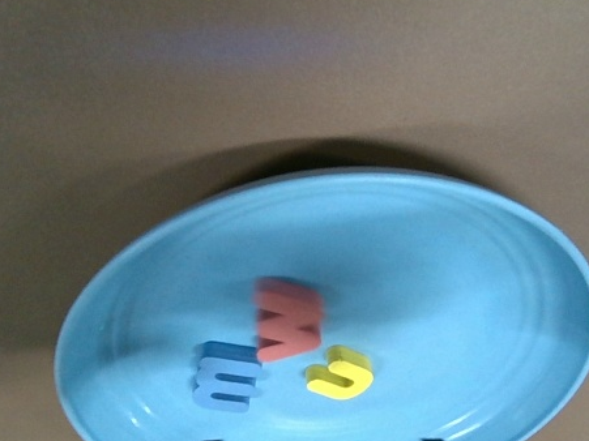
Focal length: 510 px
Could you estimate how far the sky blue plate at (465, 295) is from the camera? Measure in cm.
19 cm
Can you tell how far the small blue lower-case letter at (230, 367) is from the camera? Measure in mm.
195 mm
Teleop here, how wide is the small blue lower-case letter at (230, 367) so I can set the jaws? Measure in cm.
2 cm
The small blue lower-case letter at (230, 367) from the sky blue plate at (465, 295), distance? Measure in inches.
4 in
